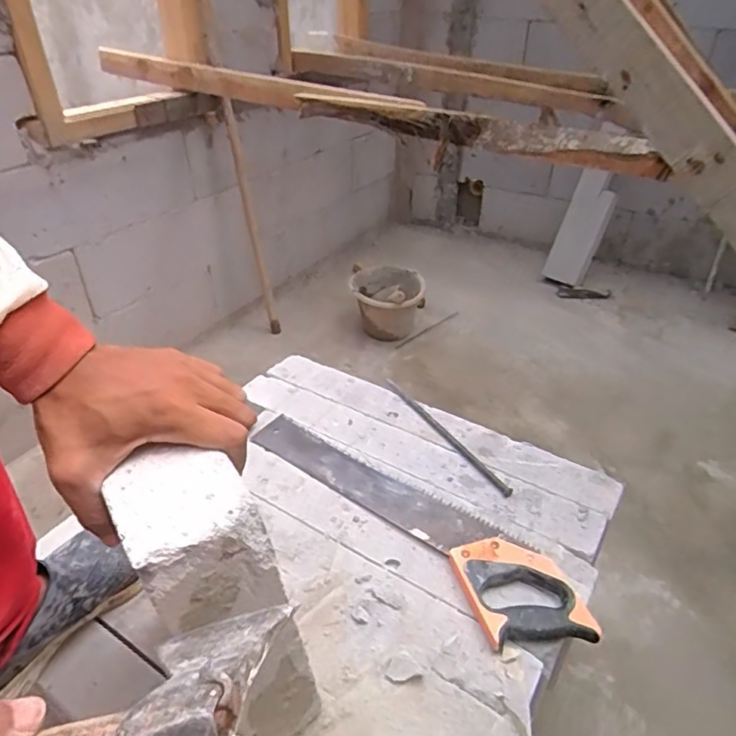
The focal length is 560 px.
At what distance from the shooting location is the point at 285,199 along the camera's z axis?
71.05 inches

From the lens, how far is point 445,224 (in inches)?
91.03

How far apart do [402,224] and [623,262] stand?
882mm

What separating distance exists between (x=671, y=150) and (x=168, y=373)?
0.574 meters

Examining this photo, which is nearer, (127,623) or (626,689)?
(127,623)

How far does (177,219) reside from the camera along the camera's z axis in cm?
158.0

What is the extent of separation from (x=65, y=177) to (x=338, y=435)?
89.5 centimetres

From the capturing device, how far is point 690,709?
890mm

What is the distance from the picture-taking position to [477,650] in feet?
1.930

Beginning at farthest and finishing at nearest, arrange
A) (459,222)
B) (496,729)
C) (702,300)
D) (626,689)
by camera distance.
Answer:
(459,222) → (702,300) → (626,689) → (496,729)

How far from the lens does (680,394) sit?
148.0 centimetres

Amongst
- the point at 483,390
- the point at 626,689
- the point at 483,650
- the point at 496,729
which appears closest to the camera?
the point at 496,729

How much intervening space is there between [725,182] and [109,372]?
0.633 m

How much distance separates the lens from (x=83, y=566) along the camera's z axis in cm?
59.8

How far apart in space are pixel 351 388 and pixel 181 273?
875mm

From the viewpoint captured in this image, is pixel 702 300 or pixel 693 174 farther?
pixel 702 300

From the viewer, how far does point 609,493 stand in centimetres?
75.5

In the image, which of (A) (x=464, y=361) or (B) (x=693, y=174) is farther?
(A) (x=464, y=361)

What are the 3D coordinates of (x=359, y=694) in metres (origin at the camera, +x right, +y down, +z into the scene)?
(-0.009, 0.324, 0.554)

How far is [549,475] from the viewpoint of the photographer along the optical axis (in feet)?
2.570

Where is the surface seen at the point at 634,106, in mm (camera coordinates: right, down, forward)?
(308, -302, 647)

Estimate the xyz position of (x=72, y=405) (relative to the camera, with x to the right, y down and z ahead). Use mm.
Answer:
(-186, 24, 353)

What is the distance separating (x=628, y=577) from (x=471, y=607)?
618 millimetres
